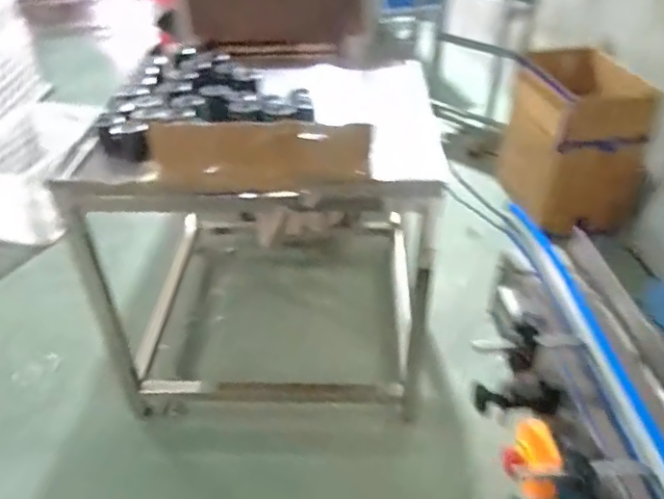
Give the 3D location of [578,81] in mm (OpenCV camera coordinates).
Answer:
(859, -584, 1987)

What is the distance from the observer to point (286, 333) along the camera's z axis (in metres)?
1.816

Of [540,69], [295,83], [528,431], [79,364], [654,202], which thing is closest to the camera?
[528,431]

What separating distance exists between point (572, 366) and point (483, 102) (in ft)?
6.762

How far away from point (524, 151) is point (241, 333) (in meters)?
1.333

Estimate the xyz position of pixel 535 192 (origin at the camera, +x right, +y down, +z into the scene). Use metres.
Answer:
(0.809, -0.228, 2.268)

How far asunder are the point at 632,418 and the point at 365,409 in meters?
1.021

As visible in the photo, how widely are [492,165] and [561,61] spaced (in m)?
0.645

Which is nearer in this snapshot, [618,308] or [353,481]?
[618,308]

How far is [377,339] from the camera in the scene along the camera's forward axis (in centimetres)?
181.6

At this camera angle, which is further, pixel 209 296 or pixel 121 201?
pixel 209 296

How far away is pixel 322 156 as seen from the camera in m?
1.071

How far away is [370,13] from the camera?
1.830m

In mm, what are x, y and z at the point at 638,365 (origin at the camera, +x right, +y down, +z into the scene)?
(425, 161, 792)

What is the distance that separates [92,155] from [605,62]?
1.662 metres

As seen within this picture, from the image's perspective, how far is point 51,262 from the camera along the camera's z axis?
195.6cm

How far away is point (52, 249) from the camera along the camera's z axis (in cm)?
200.1

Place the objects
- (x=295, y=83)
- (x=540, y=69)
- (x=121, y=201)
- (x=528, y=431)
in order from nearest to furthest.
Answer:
(x=528, y=431) < (x=121, y=201) < (x=295, y=83) < (x=540, y=69)

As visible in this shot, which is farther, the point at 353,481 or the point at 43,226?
the point at 43,226

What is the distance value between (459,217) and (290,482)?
1.071 meters

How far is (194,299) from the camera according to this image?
1.886m

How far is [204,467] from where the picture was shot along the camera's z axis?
62.54 inches

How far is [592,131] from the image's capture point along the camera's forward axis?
1999mm
